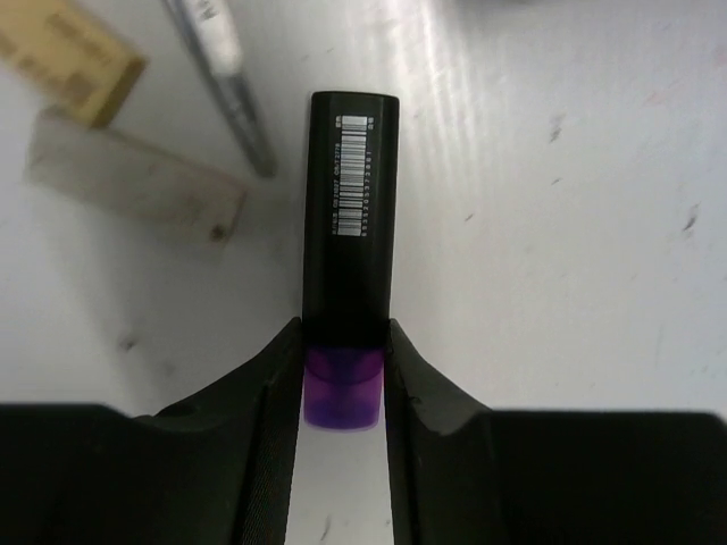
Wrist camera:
> Can you tell me whether the spot at (107,150) or the spot at (562,233) is closer to the camera?
The spot at (107,150), I think.
> Can you tell me whether the spot at (69,341) or the spot at (414,73) is closer to the camera?
The spot at (414,73), I think.
> Depth reading at the spot at (631,65)?
It's roughly 129 millimetres from the lens.
> Say the depth of the spot at (432,115).
It's about 130 millimetres away.
> Estimate how far from the lens the spot at (83,267) is.
Around 139 millimetres.
> Please give distance of the spot at (631,65) from the spot at (107,150).
Approximately 150 millimetres.
